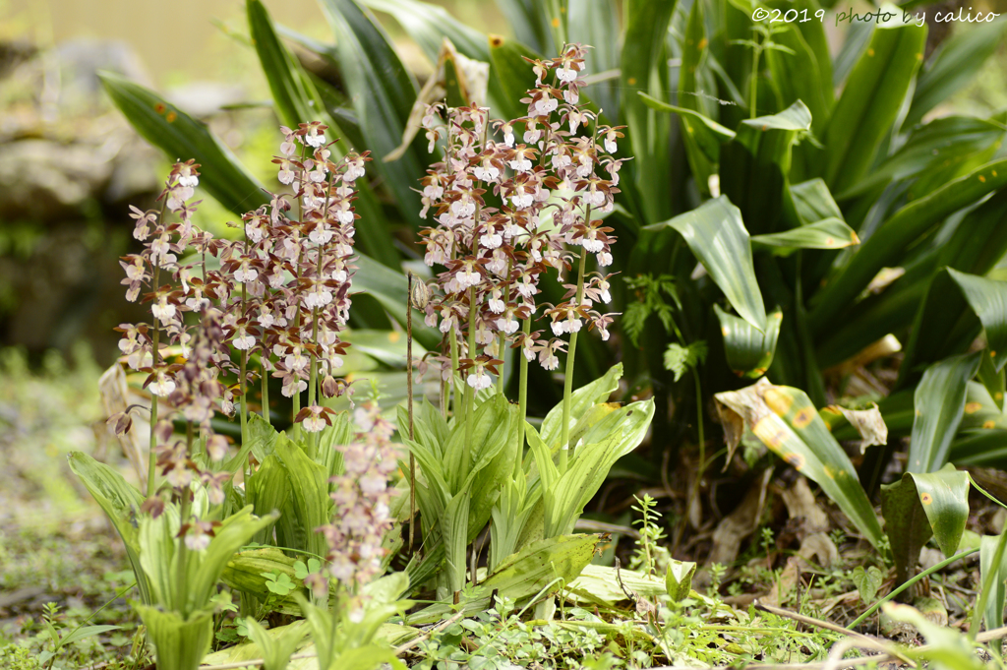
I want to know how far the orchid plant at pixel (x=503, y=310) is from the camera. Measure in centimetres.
65.3
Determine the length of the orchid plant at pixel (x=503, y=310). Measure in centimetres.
40.8
